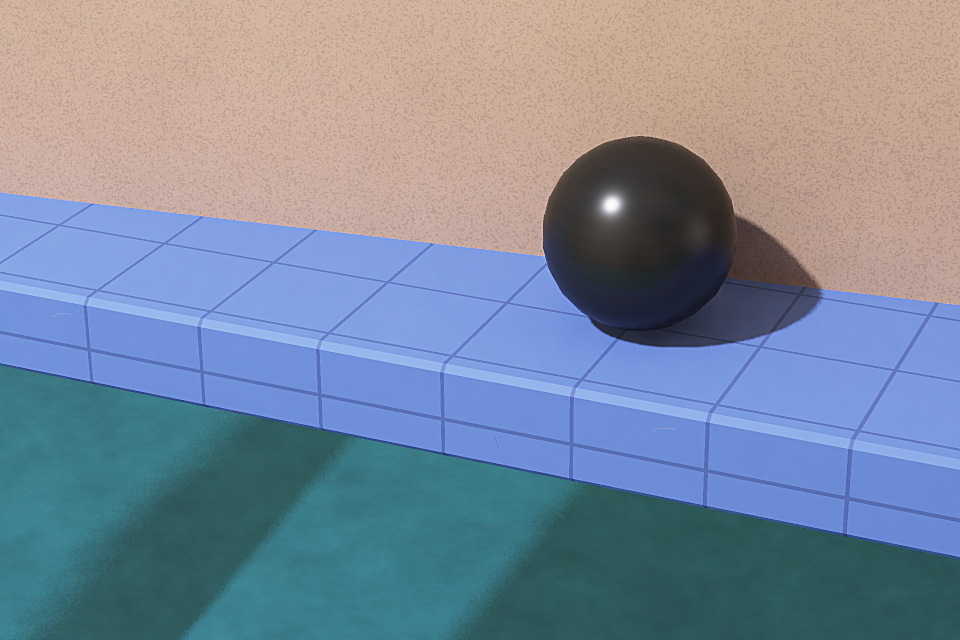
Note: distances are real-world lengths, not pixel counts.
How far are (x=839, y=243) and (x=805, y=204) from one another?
16 mm

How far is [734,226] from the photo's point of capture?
26.01 inches

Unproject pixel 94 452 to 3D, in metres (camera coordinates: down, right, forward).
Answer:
(0.125, -0.363, 2.159)

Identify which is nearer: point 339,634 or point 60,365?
point 60,365

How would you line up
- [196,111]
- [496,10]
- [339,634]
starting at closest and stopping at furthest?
1. [496,10]
2. [196,111]
3. [339,634]

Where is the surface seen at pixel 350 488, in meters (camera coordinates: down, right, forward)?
(0.154, -0.118, 2.092)

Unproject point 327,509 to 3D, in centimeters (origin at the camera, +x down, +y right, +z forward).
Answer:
(17.0, -13.7, 205.7)

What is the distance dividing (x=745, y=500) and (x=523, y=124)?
5.82 inches

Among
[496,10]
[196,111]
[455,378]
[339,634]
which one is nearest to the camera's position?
[455,378]

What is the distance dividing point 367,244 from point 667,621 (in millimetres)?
1194

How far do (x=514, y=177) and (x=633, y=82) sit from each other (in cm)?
5.1

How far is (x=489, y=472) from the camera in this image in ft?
6.945

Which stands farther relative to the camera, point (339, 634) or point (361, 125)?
point (339, 634)

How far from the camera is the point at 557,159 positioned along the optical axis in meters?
0.711

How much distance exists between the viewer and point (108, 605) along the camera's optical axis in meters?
1.914

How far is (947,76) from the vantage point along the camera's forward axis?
663mm

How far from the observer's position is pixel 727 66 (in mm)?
682

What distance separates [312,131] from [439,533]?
130.7cm

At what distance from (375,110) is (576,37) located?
0.072 m

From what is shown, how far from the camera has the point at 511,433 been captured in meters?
0.655

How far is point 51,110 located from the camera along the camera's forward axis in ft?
2.495

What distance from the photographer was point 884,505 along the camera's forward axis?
615mm
